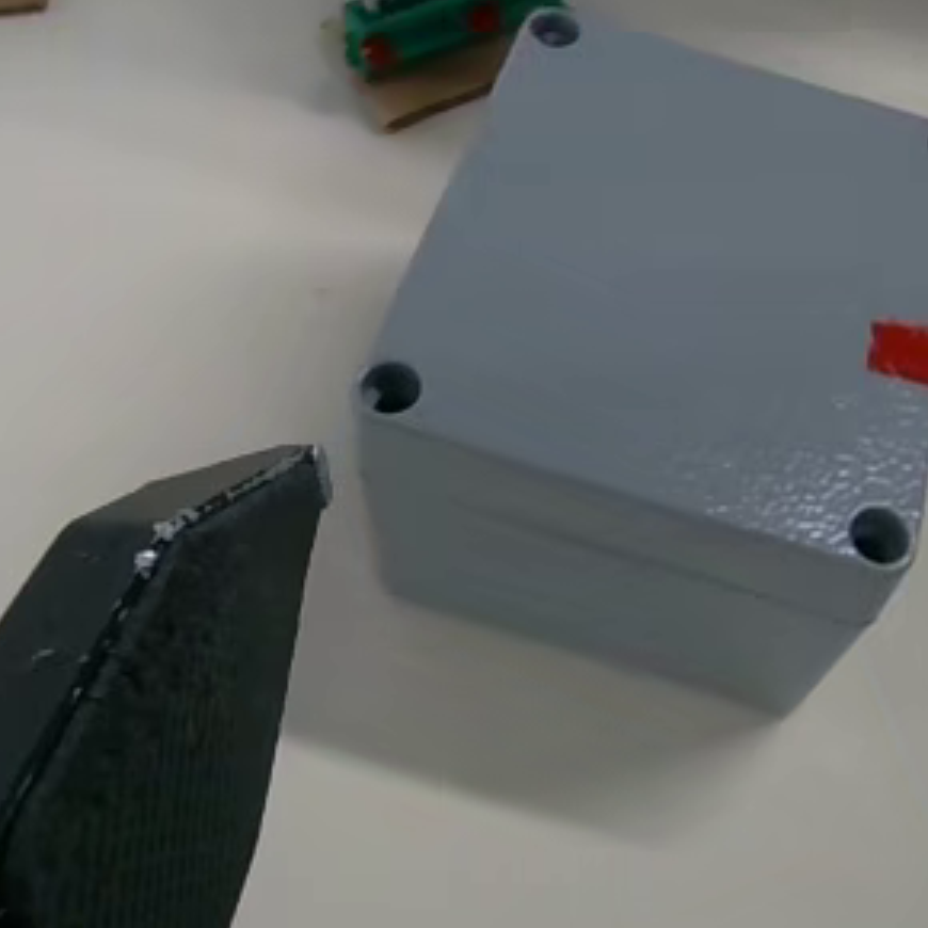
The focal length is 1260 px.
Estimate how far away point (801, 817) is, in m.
0.193
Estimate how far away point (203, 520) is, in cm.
7.7
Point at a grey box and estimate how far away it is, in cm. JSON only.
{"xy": [651, 420], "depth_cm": 15.8}
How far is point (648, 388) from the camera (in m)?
0.161
